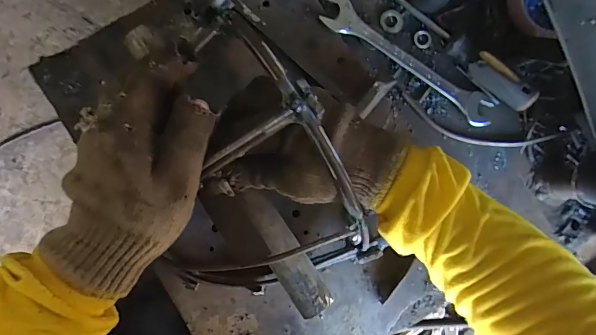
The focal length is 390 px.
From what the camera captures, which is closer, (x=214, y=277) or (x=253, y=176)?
(x=253, y=176)

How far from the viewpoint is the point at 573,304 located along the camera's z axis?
24.9 cm

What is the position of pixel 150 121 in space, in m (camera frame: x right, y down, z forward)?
(-0.092, -0.029, 0.244)

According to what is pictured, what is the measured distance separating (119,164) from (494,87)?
36.4 cm

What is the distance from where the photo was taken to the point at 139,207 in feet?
0.765

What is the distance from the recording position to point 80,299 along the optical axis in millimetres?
232

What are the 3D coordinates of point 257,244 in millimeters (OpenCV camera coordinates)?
(-30, 57, 286)

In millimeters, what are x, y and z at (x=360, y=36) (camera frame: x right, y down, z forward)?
(64, -135, 401)

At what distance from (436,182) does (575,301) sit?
0.373 feet

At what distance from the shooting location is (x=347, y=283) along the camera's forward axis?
382 millimetres

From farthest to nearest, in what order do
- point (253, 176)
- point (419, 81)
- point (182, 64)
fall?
point (419, 81)
point (253, 176)
point (182, 64)

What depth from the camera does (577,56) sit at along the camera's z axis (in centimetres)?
38.0

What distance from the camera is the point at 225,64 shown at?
39.8 cm

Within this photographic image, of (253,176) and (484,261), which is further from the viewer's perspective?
(253,176)

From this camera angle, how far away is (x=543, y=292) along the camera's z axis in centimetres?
25.6

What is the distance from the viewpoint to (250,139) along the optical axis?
10.38 inches

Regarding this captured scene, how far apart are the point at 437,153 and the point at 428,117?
132 mm

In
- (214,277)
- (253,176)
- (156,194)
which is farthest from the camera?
(214,277)

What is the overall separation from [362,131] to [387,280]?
16.9 centimetres

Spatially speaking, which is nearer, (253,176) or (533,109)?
(253,176)

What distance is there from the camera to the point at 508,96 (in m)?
0.400

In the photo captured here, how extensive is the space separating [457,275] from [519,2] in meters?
0.326
